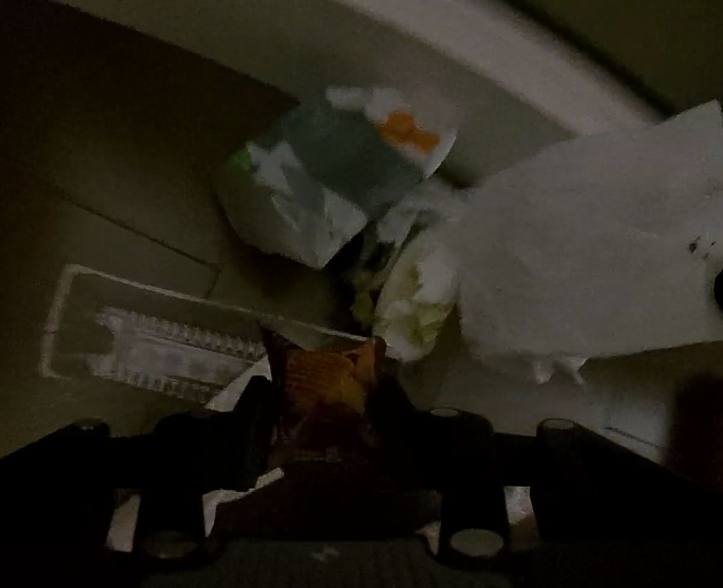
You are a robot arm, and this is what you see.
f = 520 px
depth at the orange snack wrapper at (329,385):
13.1 centimetres.
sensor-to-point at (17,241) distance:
24.1 centimetres.
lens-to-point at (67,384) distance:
24.3 centimetres.
